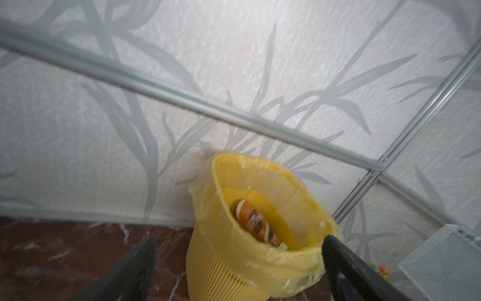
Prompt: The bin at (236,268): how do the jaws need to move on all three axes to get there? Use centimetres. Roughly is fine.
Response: left: 0 centimeters / down: 18 centimeters / forward: 9 centimeters

